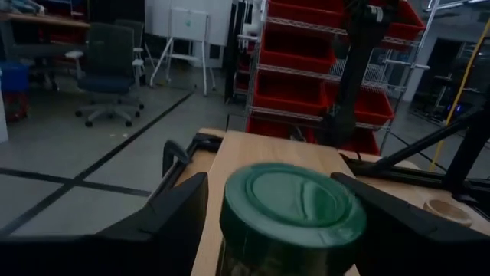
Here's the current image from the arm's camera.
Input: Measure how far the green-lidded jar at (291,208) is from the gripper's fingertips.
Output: Roughly 3.6 centimetres.
